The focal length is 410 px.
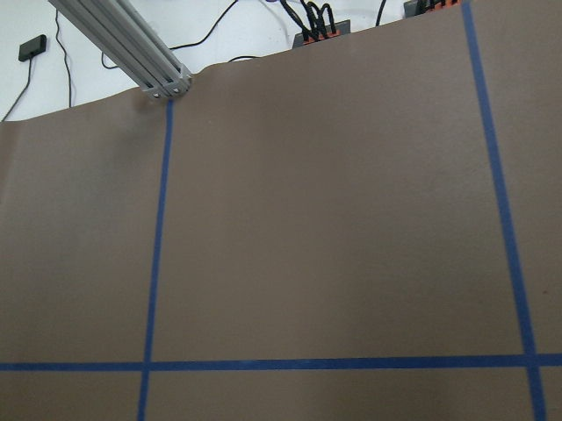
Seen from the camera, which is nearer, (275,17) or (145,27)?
(145,27)

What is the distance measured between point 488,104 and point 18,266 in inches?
25.69

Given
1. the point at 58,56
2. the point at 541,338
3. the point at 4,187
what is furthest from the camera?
the point at 58,56

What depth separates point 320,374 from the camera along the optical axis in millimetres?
402

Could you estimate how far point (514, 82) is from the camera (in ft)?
1.414

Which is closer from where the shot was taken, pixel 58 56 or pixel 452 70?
pixel 452 70

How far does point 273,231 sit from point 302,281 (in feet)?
0.225

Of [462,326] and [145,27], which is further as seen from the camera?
[145,27]

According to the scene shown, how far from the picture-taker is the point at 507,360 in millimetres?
354

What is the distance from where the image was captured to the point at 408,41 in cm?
49.0

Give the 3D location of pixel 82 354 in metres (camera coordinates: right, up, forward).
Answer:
(-0.245, -0.181, 0.500)

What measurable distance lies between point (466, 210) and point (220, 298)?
0.280 metres

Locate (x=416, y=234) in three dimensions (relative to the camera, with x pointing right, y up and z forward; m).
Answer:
(0.138, -0.026, 0.414)

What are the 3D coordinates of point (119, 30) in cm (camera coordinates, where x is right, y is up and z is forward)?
(-19.1, 21.2, 47.9)

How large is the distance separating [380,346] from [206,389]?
0.191m

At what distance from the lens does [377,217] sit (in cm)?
43.4

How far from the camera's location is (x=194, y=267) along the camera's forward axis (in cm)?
48.9

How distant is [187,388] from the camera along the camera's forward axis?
44.2cm

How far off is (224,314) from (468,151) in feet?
1.042

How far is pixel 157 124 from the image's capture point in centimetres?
58.4

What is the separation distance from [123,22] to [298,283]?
360mm

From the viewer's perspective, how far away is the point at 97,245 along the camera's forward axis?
55.0 cm

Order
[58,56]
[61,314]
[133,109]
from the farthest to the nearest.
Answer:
1. [58,56]
2. [133,109]
3. [61,314]
